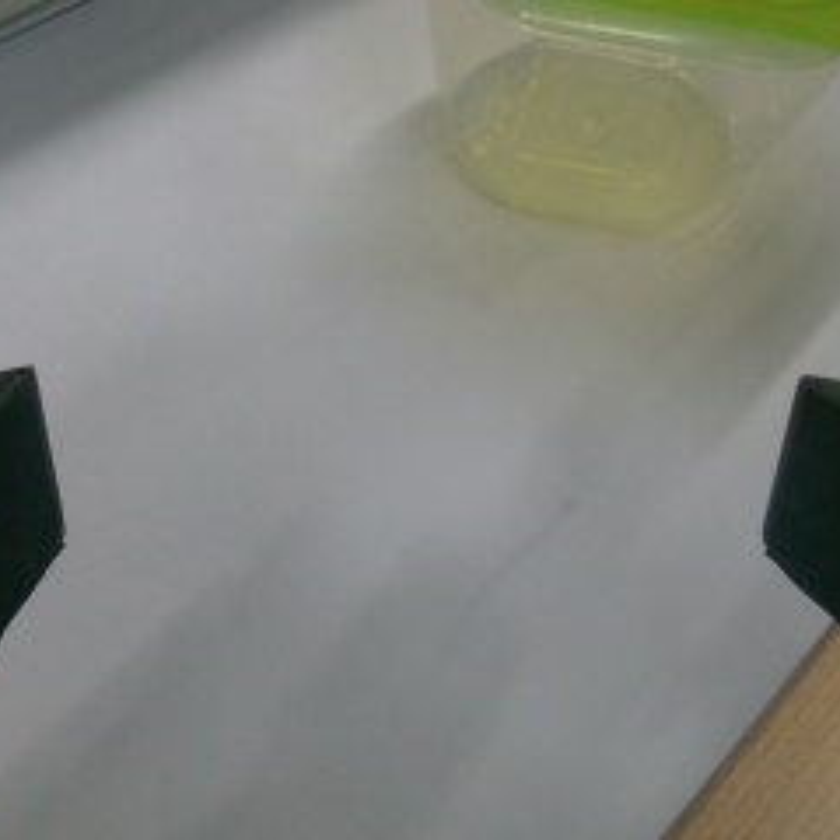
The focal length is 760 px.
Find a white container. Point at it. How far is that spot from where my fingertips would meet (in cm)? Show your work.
Where the fingertips would meet: pixel (429, 463), depth ~ 11.2 cm
White container: pixel (621, 110), depth ~ 19.5 cm
Forward = object depth - fingertip depth = 19.5 - 11.2 = 8.3 cm
Right of the fingertips ~ 5.8 cm
Down from the fingertips ~ -8.6 cm
Distance = sqrt(forward**2 + right**2 + down**2) = sqrt(8.3**2 + 5.8**2 + (-8.6)**2) = 13.3 cm
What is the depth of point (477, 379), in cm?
15.3
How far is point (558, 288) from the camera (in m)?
0.165
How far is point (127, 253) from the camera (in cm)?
16.8
